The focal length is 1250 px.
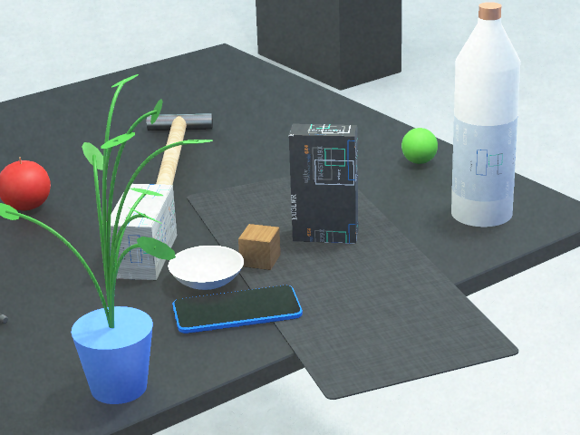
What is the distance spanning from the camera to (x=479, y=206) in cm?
176.2

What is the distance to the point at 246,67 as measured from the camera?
7.859 feet

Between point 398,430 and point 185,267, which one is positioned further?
point 398,430

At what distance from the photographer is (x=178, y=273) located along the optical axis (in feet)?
5.45

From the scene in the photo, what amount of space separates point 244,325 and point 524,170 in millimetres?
2183

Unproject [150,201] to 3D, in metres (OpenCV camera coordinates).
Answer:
(-0.189, -0.022, 1.699)

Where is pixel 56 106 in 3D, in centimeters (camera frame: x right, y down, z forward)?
(-41.9, -19.9, 224.7)

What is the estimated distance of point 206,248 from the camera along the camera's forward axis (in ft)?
5.56

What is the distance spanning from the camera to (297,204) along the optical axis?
172.3 cm

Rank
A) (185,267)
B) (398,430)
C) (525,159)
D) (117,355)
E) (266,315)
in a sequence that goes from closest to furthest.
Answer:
(117,355), (266,315), (185,267), (398,430), (525,159)

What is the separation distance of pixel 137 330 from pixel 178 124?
29.08 inches

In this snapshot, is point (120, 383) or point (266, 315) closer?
point (120, 383)

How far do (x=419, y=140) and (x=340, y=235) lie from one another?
281 mm

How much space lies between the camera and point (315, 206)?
5.644 feet

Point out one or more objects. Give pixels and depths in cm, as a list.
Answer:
- phone (236,309): 157.5 cm
- box (143,227): 163.4 cm

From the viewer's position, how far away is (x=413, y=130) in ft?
6.42

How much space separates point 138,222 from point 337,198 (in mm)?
275

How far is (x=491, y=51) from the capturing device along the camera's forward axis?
167.1cm
